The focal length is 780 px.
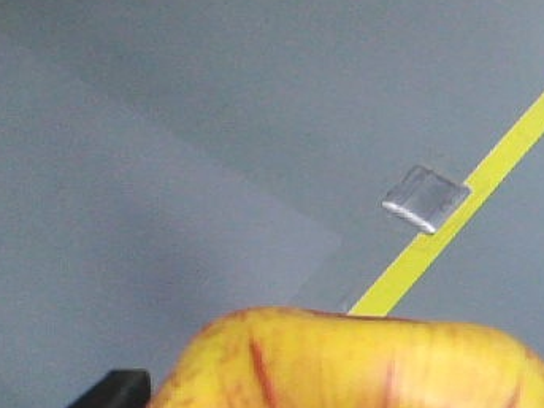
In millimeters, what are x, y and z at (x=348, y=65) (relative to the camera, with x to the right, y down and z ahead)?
(152, -275, 1566)

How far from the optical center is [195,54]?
170.2 centimetres

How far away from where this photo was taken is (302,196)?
1394 mm

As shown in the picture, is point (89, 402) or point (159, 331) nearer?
point (89, 402)

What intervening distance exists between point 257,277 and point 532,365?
1.221 m

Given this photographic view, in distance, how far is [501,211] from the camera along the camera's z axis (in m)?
1.262

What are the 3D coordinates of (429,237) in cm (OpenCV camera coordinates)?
(25.7, 5.4, 127.1)

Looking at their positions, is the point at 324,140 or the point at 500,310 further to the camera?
the point at 324,140

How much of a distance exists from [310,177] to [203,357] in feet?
4.331

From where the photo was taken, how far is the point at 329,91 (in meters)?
1.537

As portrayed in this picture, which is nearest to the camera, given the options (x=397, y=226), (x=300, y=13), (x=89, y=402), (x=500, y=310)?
(x=89, y=402)

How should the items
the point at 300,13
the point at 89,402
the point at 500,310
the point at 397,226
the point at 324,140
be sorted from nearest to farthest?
the point at 89,402 → the point at 500,310 → the point at 397,226 → the point at 324,140 → the point at 300,13

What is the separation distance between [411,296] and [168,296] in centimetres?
40.8

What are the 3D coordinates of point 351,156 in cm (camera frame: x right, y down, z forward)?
(14.4, -8.7, 142.0)

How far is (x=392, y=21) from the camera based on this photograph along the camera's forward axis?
1.613 m

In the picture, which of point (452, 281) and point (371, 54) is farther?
point (371, 54)

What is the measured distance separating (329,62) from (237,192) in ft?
1.150

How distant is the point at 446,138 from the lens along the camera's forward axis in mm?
1388

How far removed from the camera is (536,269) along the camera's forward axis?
1.181 metres

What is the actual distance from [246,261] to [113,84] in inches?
22.82

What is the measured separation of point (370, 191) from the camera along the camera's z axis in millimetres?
1361

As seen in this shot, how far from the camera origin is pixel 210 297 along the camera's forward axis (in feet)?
4.307
